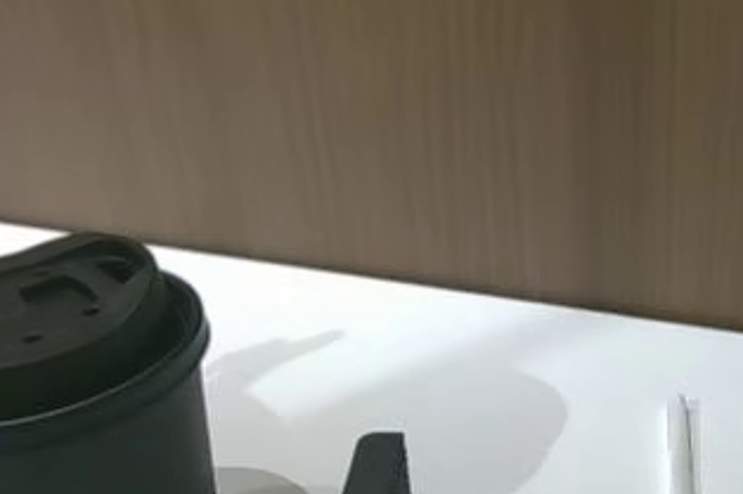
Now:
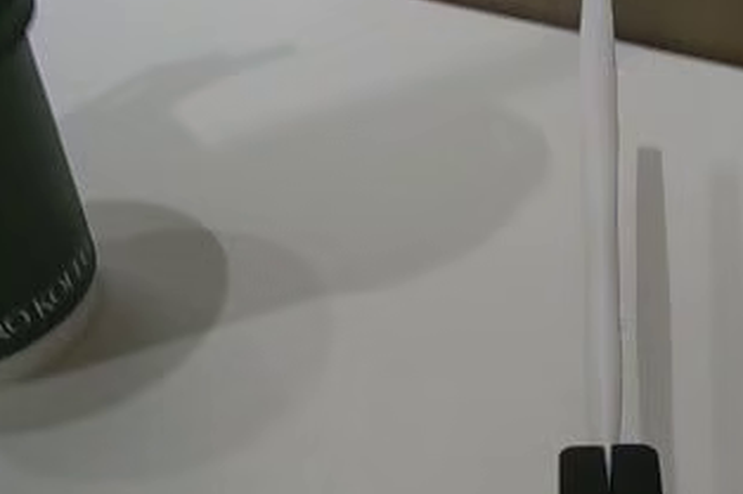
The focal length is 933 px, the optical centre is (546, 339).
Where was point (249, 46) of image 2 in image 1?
[302, 333]
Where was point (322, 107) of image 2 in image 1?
[373, 380]
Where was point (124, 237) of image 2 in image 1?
out of view
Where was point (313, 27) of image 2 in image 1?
[353, 315]
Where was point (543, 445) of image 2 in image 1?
out of view
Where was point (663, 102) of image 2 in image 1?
[648, 359]
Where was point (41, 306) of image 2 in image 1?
out of view
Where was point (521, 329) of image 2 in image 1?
out of view
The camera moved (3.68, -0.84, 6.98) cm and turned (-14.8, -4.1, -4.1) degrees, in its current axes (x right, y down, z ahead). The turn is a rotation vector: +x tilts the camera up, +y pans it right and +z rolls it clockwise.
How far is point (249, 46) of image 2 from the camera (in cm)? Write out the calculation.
Same point in image 1: (302, 333)
Lens distortion: small
Without the rotation = (302, 333) rotated by (14.8, 4.1, 4.1) degrees = (374, 73)
Parallax in x = 374 - 249 = 125 px
Pixels from centre = 374 - 546 = -172 px
Depth = (focal length * move right - pixels from centre * move ahead) / parallax = (933 * 3.68 - (-172) * 6.98) / 125 = (3433.44 - (-1200.56)) / 125 = 4634 / 125 = 37.1 cm
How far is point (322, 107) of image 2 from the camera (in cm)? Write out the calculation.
Same point in image 1: (373, 380)
Lens distortion: small
Without the rotation = (373, 380) rotated by (14.8, 4.1, 4.1) degrees = (445, 126)
Parallax in x = 445 - 322 = 123 px
Pixels from centre = 445 - 546 = -101 px
Depth = (focal length * move right - pixels from centre * move ahead) / parallax = (933 * 3.68 - (-101) * 6.98) / 123 = (3433.44 - (-704.98)) / 123 = 4138.42 / 123 = 33.6 cm
